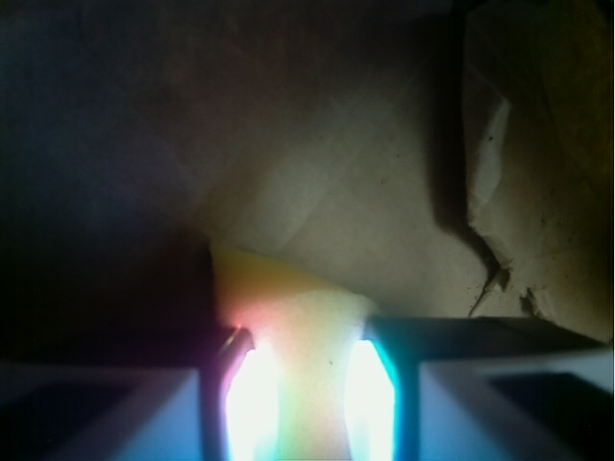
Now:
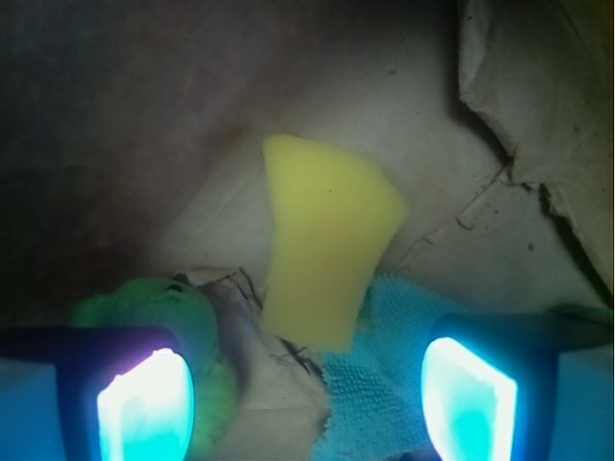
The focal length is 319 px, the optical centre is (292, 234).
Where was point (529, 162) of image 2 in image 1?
[517, 267]
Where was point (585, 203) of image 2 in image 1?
[555, 297]
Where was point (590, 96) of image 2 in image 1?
[561, 187]
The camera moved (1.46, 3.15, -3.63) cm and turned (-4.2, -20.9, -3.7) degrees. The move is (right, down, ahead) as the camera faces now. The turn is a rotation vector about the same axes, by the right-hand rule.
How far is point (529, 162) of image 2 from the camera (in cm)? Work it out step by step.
In image 1: (517, 267)
Lens distortion: too large to triangulate
Depth: about 9.5 cm
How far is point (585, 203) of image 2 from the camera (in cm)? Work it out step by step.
In image 1: (555, 297)
Lens distortion: too large to triangulate
Depth: about 9.7 cm
